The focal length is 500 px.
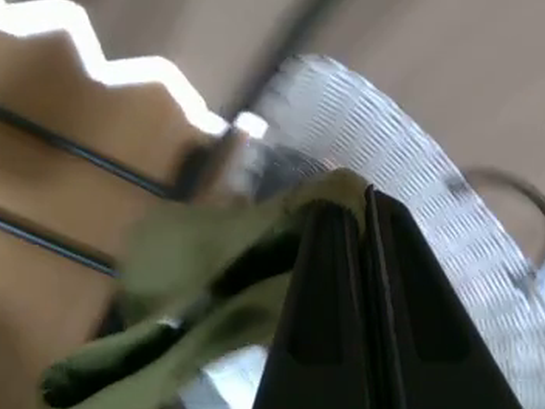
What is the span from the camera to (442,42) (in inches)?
26.47

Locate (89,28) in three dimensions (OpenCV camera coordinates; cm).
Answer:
(-28.2, -27.2, 82.2)

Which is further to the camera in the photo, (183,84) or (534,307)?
(183,84)

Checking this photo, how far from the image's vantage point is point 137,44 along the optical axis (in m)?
0.817

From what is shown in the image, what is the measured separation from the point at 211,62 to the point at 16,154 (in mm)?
316

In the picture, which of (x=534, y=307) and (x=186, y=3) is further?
(x=186, y=3)

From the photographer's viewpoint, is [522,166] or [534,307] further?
[522,166]

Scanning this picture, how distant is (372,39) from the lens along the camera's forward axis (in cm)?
70.0

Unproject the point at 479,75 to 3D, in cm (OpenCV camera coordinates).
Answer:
(29.8, -18.6, 70.4)

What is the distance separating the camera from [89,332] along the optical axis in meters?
0.745

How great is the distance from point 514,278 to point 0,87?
76.0 cm

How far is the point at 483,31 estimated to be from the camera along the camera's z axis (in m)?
0.640

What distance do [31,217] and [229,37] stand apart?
385 millimetres

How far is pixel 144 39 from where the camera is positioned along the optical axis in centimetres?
80.5

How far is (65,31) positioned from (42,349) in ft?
1.628

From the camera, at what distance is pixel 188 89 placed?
86.9 cm

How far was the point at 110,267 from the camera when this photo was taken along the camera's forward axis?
0.784 m

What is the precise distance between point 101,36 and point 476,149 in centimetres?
64.1

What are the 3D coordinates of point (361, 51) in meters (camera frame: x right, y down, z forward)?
(0.129, -0.218, 0.720)

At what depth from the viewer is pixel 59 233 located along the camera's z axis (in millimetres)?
764

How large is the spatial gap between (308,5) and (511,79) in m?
0.308
